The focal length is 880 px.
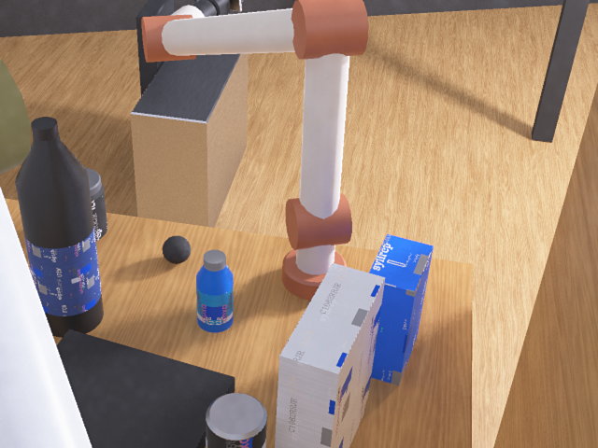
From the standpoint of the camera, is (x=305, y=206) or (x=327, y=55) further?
(x=305, y=206)

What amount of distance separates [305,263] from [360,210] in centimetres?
164.5

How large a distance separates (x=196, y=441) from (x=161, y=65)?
6.148 feet

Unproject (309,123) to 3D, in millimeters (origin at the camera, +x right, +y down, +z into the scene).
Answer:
(14, -130, 1140)

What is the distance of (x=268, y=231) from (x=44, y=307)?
163.3 centimetres

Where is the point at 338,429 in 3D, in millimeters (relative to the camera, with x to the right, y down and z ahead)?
(43, 224, 956)

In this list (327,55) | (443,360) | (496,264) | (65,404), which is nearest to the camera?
(65,404)

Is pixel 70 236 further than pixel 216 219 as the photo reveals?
No

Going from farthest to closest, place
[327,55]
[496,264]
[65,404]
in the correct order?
[496,264]
[327,55]
[65,404]

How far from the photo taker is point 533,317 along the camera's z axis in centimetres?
139.6

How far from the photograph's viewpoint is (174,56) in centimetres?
140.3

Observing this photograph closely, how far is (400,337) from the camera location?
110.4 cm

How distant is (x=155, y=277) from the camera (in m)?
1.302

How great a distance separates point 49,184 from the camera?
1.051m

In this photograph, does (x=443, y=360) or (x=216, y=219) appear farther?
(x=216, y=219)

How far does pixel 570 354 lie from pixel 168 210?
5.683 ft

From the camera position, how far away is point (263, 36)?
3.801 feet

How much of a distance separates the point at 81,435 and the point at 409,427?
729mm

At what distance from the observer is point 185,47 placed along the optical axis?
1333 mm

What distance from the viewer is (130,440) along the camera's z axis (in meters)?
1.026

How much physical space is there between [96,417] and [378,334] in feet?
1.184

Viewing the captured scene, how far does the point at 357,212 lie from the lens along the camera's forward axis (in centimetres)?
288.6

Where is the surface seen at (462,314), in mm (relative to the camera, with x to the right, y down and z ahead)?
(238, 131, 1272)
